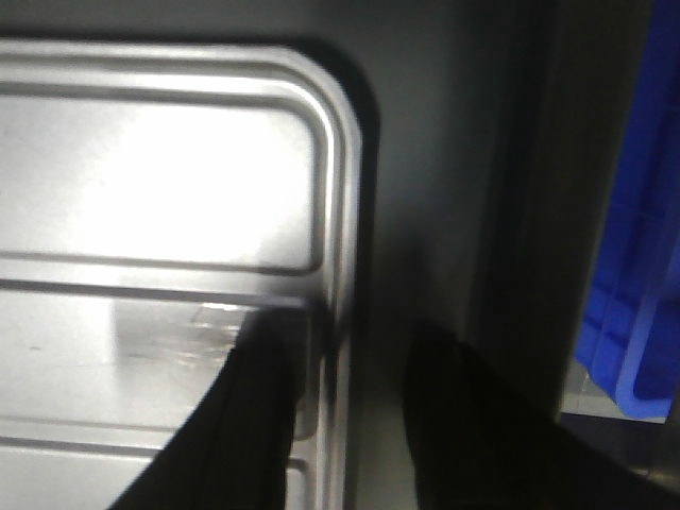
[INFO] the point at x=451, y=172 camera range (mm): 103
[INFO] dist the point at x=451, y=172 to the point at x=174, y=203 (mm): 57
[INFO] est. distance the point at x=379, y=255 to the point at x=412, y=453 (mm): 40
[INFO] the point at x=505, y=364 distance to camera (mm): 112
